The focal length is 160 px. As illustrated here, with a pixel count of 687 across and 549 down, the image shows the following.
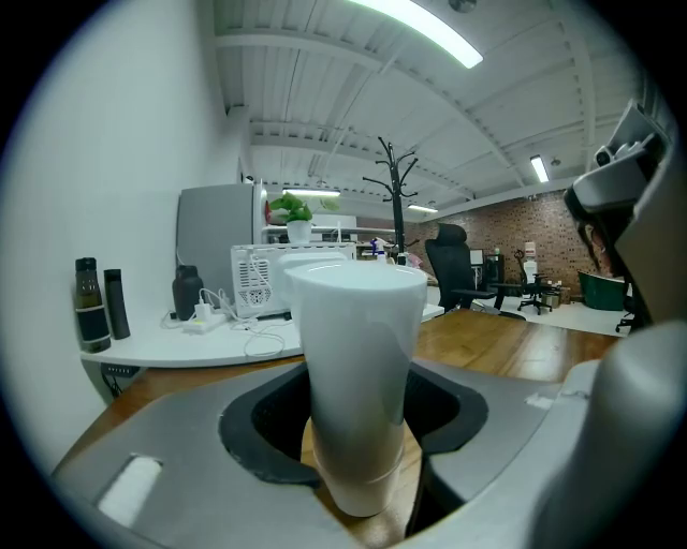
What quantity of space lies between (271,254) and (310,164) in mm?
2884

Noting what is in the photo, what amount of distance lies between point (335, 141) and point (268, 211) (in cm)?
188.4

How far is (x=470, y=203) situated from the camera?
11.259 ft

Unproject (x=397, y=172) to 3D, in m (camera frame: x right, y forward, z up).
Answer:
(0.318, 0.881, 0.642)

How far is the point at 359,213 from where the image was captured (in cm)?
411.8

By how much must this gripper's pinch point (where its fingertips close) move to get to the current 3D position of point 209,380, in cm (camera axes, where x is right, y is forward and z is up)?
(-26.6, 11.2, -14.5)

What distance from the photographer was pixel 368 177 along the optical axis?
3.114 m

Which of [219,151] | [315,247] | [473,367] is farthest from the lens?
[219,151]

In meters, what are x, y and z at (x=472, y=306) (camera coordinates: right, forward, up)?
(0.879, 0.953, -0.213)

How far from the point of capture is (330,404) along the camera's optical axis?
78 millimetres

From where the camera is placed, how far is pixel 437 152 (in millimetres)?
2166

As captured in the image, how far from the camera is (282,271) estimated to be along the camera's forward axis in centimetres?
51.5

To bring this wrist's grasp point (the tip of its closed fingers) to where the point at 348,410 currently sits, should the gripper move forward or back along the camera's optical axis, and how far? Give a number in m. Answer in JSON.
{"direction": "back", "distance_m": 0.035}

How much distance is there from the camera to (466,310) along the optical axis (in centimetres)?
51.8

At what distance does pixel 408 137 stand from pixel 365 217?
7.795 ft

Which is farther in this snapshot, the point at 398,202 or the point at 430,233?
the point at 430,233

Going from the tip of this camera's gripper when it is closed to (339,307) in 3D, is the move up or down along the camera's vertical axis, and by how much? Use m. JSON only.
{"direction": "up", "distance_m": 0.041}

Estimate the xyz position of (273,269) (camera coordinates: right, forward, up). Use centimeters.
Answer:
(-24.0, 50.7, 1.9)

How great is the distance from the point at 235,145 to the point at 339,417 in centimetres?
211.0

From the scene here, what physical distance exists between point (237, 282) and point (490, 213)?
4999 mm

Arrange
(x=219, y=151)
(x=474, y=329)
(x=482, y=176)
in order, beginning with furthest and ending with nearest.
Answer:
1. (x=482, y=176)
2. (x=219, y=151)
3. (x=474, y=329)

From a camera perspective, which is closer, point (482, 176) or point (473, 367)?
point (473, 367)

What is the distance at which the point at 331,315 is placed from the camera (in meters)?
0.066

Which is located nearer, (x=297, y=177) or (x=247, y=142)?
(x=247, y=142)

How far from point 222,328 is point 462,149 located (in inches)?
141.36

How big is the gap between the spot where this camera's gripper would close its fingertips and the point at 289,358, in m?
0.269

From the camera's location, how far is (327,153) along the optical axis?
2.087m
